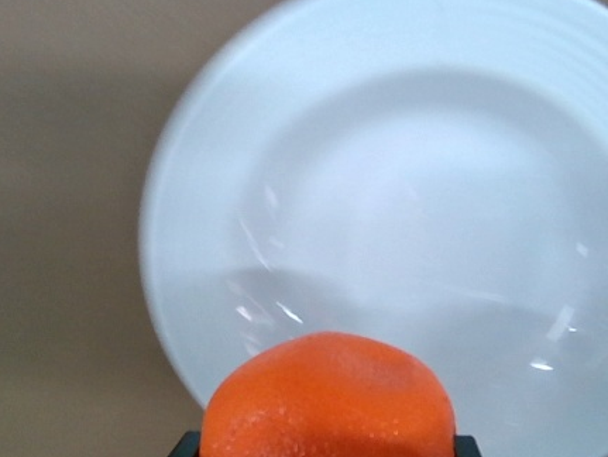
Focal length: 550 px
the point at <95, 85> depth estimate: 22.9 cm
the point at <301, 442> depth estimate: 12.5 cm
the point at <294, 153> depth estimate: 20.3 cm
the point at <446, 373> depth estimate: 22.9 cm
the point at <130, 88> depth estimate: 22.7 cm
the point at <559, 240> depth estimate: 20.6 cm
